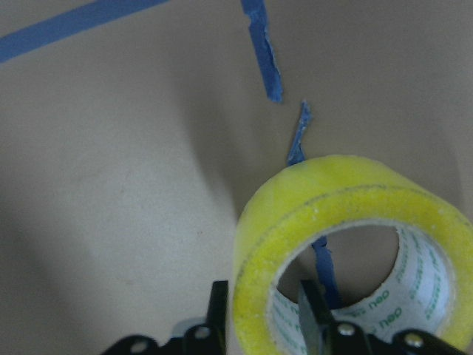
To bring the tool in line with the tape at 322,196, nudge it right.
